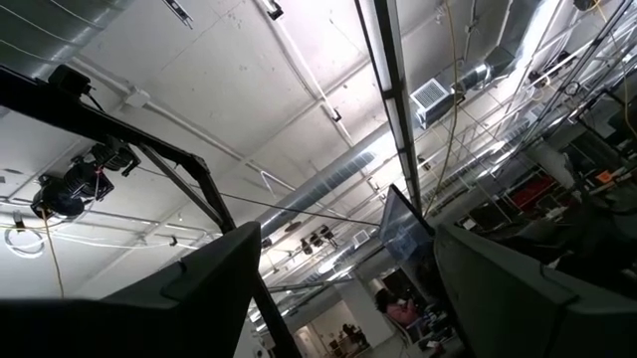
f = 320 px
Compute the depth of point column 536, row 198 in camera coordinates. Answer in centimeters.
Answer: 527.2 centimeters.
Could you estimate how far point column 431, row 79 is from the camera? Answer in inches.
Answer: 142.8 inches.
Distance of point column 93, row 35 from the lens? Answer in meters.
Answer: 1.233 meters.
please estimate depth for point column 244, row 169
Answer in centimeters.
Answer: 342.9 centimeters.
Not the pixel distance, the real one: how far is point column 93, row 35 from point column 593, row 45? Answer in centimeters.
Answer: 577.2 centimeters.
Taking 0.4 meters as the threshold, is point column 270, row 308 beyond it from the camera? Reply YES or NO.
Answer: YES.
